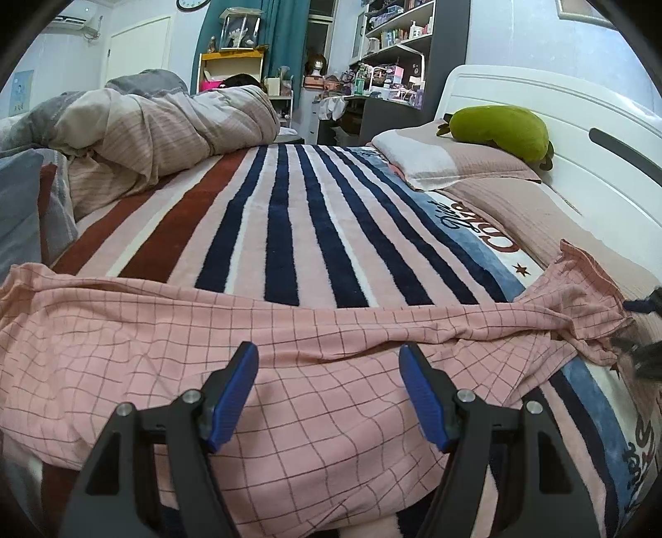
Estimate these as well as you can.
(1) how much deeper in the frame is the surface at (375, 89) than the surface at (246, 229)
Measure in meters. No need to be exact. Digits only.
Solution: 0.80
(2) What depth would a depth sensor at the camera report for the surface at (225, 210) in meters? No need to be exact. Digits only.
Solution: 0.38
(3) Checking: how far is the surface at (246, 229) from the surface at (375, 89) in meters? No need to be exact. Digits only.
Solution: 1.34
